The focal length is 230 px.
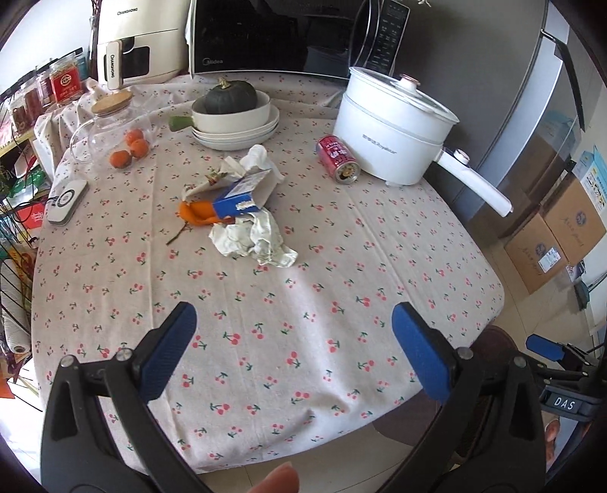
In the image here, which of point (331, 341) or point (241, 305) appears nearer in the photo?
point (331, 341)

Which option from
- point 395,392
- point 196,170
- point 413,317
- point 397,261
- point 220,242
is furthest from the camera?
point 196,170

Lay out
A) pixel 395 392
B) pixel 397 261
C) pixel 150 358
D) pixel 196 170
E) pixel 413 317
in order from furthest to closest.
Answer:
pixel 196 170
pixel 397 261
pixel 395 392
pixel 413 317
pixel 150 358

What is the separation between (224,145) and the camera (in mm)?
365

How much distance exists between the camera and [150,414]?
0.041 m

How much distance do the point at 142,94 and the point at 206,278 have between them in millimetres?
444

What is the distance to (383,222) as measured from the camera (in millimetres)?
344

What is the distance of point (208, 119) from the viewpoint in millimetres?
335

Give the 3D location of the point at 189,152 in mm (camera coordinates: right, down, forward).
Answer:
(-187, -156, 371)

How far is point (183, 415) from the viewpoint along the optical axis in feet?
0.503

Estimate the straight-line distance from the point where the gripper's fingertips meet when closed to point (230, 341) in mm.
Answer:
123

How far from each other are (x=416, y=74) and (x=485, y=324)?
2.257 ft

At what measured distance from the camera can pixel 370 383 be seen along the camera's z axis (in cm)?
18.9

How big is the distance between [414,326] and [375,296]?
0.182 metres

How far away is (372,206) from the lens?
36.4 centimetres

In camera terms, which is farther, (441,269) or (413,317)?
(441,269)

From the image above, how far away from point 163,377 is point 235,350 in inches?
5.96

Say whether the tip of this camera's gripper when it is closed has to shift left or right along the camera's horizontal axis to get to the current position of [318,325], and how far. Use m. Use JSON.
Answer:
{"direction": "right", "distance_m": 0.026}

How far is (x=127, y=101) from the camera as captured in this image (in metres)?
0.266

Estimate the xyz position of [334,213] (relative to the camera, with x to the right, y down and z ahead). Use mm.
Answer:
(60, -37, 334)

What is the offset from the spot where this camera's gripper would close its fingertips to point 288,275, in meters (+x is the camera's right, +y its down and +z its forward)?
(-0.005, 0.007, 0.132)

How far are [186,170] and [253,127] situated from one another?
135mm

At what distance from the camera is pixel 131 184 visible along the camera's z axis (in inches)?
12.15

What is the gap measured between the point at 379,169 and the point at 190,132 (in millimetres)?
373

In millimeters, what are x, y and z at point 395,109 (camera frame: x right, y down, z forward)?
(160, -203, 299)

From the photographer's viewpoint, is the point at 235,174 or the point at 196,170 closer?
the point at 235,174

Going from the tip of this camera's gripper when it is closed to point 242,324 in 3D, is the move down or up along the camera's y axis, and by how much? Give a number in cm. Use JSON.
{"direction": "down", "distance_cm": 5.3}
